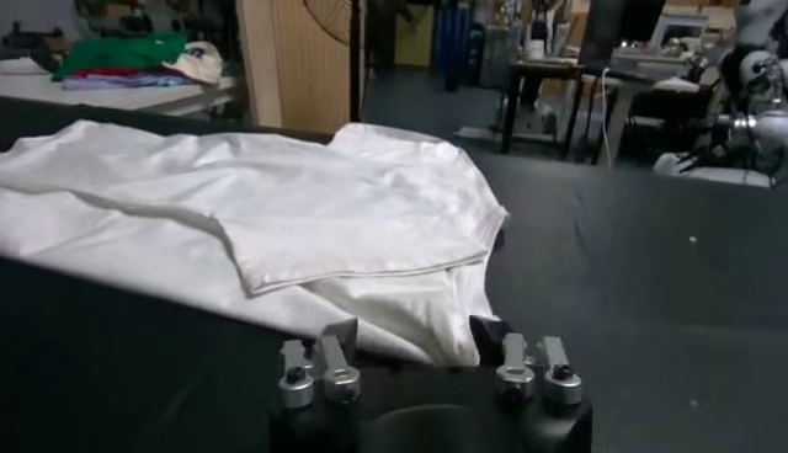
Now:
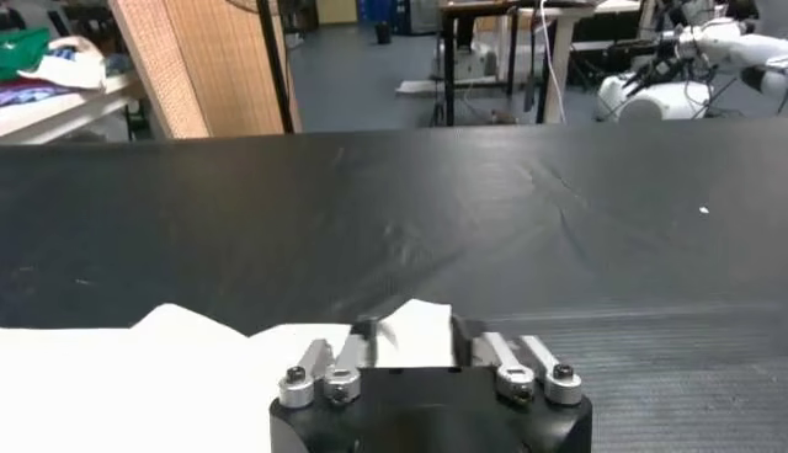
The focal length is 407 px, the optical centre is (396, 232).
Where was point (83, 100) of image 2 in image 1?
[201, 91]
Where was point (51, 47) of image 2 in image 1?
[186, 47]
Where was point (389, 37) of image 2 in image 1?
[457, 86]
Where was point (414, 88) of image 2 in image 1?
[472, 134]
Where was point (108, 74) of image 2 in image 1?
[223, 74]
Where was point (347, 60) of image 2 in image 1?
[414, 100]
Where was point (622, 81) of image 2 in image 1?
[677, 158]
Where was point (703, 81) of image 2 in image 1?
[765, 172]
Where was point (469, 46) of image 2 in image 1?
[532, 104]
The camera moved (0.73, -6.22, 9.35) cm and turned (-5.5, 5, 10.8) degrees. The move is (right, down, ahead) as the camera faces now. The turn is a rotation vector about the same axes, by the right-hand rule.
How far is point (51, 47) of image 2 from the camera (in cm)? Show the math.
In image 1: (186, 47)
Lens distortion: small
Corrected for the turn = (186, 47) rotated by (5.5, -5, -10.8) degrees = (89, 37)
Parallax in x = 89 − 51 = 38 px
Pixels from centre = 89 − 396 = -307 px
Depth = (focal length × move right − pixels from centre × move ahead) / parallax = (407 × 0.73 − (-307) × 9.35) / 38 = (297.11 − (-2870.45)) / 38 = 3167.56 / 38 = 83.4 cm
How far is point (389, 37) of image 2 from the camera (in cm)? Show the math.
In image 1: (457, 86)
Lens distortion: small
Corrected for the turn = (457, 86) rotated by (5.5, -5, -10.8) degrees = (390, 36)
Parallax in x = 390 − 389 = 1 px, too small to triangulate
Depth ≈ 531.0 cm
